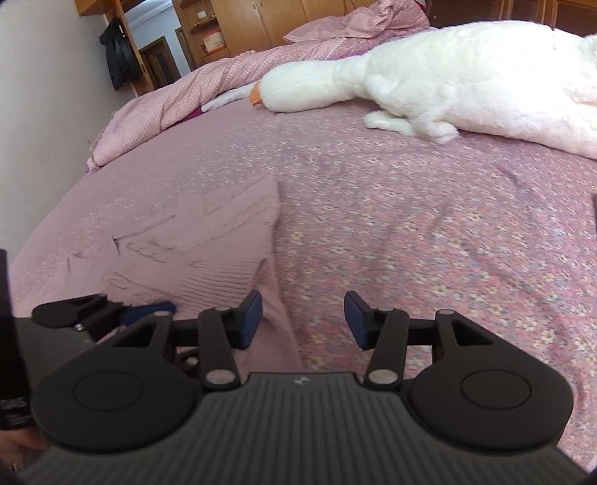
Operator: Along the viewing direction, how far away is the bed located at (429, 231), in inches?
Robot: 9.1 inches.
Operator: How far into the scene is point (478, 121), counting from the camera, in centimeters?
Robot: Looks like 29.4 centimeters.
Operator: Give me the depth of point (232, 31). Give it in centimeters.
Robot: About 215.2 centimeters from the camera.
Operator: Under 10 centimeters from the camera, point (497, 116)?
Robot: no
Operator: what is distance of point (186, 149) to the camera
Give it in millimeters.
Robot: Its depth is about 645 millimeters.
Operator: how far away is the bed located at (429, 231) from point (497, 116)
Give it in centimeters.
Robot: Around 20.7 centimeters, point to point.
